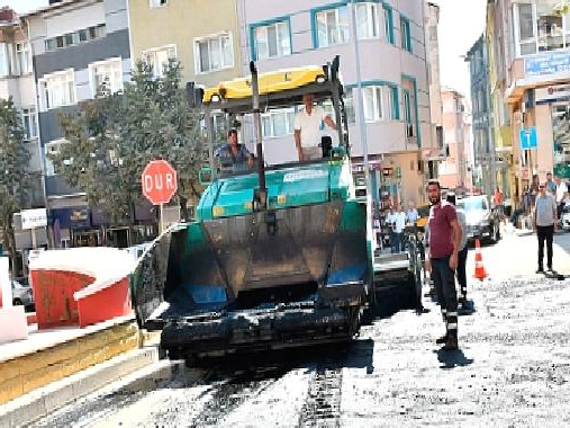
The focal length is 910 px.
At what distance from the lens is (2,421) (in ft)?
26.3

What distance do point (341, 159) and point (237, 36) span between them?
2500 cm

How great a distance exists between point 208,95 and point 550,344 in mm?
5332

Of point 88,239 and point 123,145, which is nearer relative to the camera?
point 123,145

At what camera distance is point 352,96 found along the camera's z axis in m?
33.8

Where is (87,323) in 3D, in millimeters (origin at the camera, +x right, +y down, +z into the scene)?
(-2599, 1440, 11941)

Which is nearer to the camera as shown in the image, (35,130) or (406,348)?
(406,348)

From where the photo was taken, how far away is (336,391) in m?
7.82

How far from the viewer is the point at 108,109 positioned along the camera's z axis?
3504 centimetres

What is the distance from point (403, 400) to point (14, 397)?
383cm

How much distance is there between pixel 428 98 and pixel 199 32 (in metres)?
11.7

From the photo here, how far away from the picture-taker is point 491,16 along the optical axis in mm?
50916

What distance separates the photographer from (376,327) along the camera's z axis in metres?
11.5

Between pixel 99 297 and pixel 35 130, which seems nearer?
pixel 99 297

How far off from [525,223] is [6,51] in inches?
947

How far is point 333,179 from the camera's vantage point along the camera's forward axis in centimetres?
1066

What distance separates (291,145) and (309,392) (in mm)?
4807

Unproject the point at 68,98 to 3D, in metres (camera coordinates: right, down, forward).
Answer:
(-9.53, -5.06, 39.97)

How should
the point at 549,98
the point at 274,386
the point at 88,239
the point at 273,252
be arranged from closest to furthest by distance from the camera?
the point at 274,386 → the point at 273,252 → the point at 549,98 → the point at 88,239

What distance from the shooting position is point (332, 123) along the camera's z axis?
1152 cm

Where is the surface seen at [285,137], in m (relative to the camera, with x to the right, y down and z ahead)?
(0.00, -1.15, 13.73)

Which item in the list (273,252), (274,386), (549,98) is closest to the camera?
(274,386)

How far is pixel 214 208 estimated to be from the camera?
1068 cm
